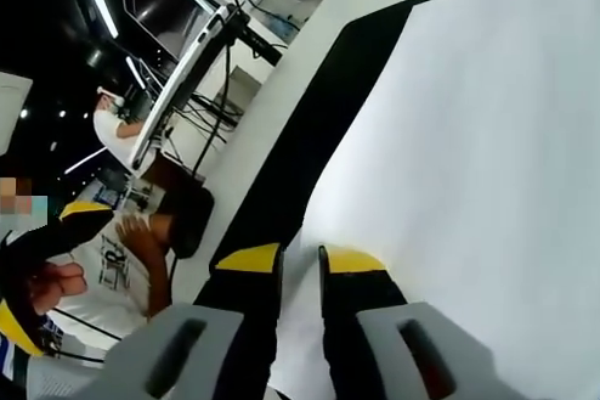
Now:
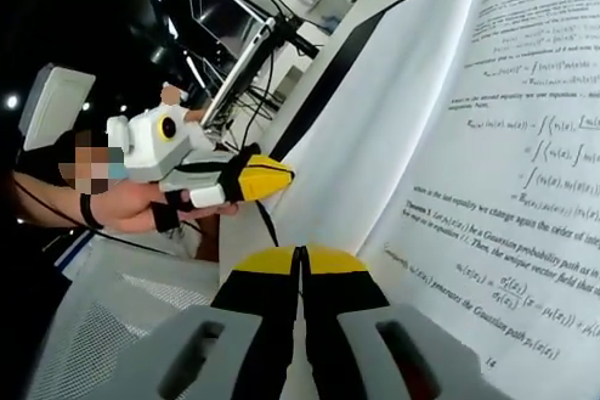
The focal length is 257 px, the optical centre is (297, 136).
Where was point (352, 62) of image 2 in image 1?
[375, 81]
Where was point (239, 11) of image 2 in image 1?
[182, 3]
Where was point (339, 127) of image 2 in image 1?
[416, 238]
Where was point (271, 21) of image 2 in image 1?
[223, 10]
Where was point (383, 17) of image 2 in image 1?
[409, 12]
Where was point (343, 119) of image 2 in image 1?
[420, 221]
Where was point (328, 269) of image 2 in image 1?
on the gripper
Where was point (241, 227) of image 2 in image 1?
hidden
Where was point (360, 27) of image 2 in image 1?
[358, 23]
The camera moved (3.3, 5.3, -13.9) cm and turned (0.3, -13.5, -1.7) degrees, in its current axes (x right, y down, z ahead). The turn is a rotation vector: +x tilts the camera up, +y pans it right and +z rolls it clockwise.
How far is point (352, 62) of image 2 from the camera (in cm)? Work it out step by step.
In image 1: (375, 81)
Lens distortion: small
With the camera's turn undone = (375, 81) rotated by (-0.3, 13.5, 1.7) degrees = (449, 80)
Parallax in x = 449 - 352 = 97 px
Pixels from centre = 449 - 297 = 152 px
Depth = (focal length * move right - pixels from centre * move ahead) / parallax = (257 * 3.3 - 152 * (-13.9)) / 97 = (848.1 - (-2112.8)) / 97 = 2960.9 / 97 = 30.5 cm
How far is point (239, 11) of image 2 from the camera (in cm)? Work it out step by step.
In image 1: (182, 3)
Lens distortion: too large to triangulate
Depth ≈ 50.0 cm
